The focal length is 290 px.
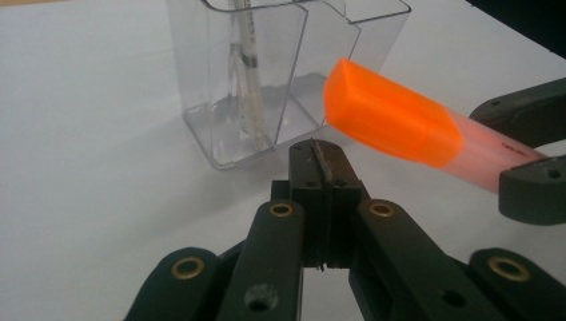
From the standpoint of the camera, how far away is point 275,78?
14.3 cm

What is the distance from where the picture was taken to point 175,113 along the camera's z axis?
207 mm

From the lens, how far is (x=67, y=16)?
253 mm

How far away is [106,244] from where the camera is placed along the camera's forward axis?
0.146 m

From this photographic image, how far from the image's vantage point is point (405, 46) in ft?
1.059

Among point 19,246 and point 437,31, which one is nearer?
point 19,246

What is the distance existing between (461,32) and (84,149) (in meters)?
0.428

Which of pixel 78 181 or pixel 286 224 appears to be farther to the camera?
pixel 78 181

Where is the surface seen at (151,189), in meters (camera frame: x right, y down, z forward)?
(-0.077, 0.017, 0.168)

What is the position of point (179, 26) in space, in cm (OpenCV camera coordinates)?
(-5.0, -6.4, 13.8)

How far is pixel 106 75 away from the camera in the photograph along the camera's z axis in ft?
0.716

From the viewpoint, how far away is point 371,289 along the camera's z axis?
0.069m

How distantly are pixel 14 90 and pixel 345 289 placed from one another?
24.8cm

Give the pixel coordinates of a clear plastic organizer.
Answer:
[267, 74]

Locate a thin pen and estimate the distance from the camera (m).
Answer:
(246, 68), 0.128 m

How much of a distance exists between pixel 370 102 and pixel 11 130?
0.701 feet

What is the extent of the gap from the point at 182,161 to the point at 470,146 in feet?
0.507

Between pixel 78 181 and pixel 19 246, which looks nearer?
pixel 19 246

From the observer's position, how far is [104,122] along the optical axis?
7.53 inches
